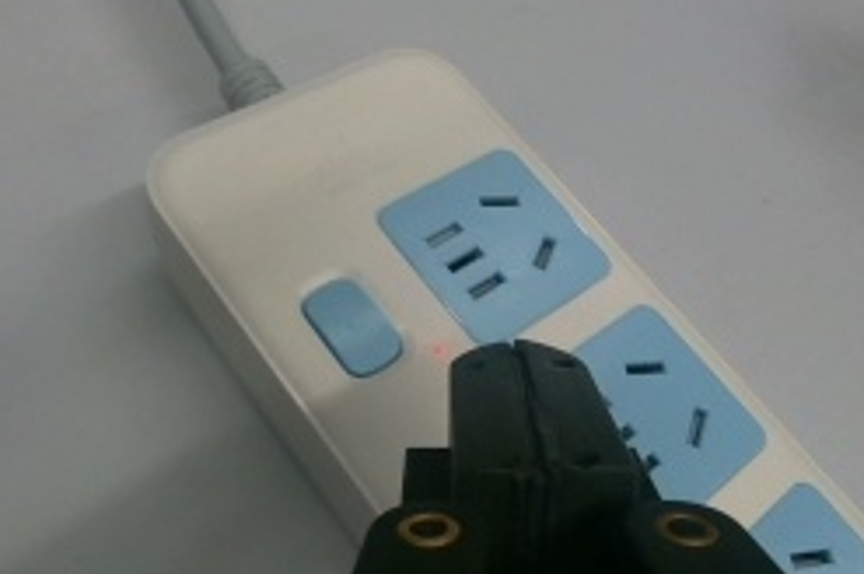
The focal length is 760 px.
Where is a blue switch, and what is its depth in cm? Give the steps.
Location: (348, 323)
Opposite edges: (323, 286), (384, 367)
Apparent size = √((384 − 323)² + (367 − 286)²) = 101 px
True size ≈ 1.8 cm
Depth = focal length × true size ÷ apparent size = 760 × 1.8 ÷ 101 = 13.5 cm
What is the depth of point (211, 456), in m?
0.144
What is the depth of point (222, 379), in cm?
15.1
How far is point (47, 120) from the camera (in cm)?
16.8
